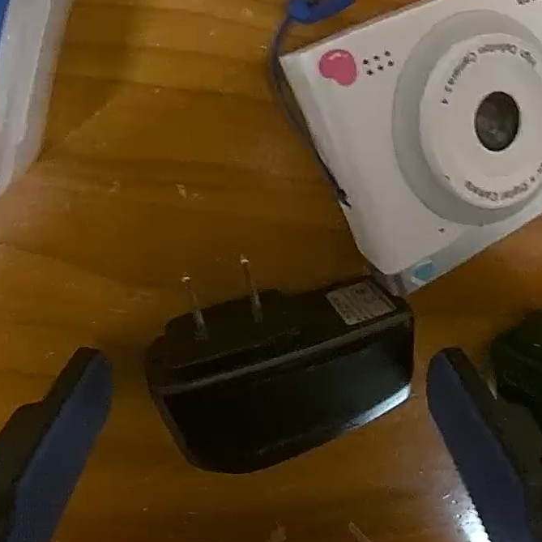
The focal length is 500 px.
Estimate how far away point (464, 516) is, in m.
0.167
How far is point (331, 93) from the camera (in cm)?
8.8
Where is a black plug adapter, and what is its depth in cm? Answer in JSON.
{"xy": [261, 378], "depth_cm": 9.7}
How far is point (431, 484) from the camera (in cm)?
15.5
